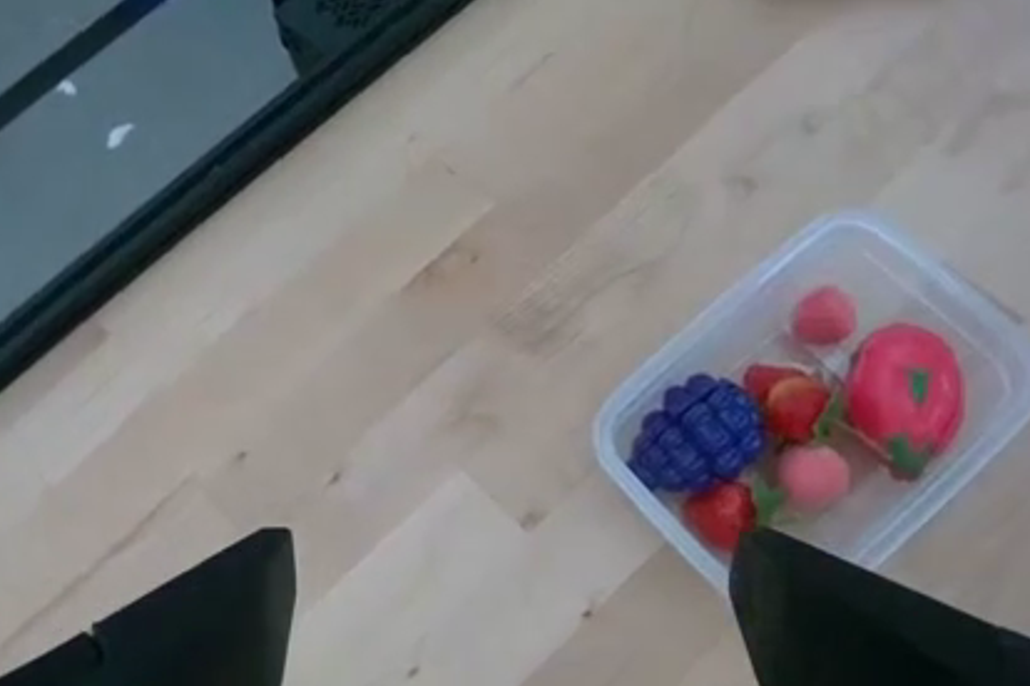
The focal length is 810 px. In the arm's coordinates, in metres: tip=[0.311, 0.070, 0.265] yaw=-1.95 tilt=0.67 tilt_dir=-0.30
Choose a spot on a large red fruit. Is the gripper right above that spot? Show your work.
Large red fruit: at (906, 384)
Where the gripper would land: (510, 659)
Error right in the image ~ 0.170 m
Error up in the image ~ 0.110 m
Image right, in the arm's axes = (cos(yaw), sin(yaw)) = (cos(-1.95), sin(-1.95)) = (-0.370, -0.929)
Image up, in the arm's axes = (-sin(yaw), cos(yaw)) = (0.929, -0.370)
Move = error right * image right + error up * image up = 0.170 * (-0.370, -0.929) + 0.110 * (0.929, -0.370) = (0.039, -0.199) m
New position = tip + move = (0.311, 0.070) + (0.039, -0.199) = (0.350, -0.129) m
Distance to move = sqrt(0.039**2 + (-0.199)**2) = 0.203 m
Lined up (within 0.02 m)? 0.203 >= 0.02, so no
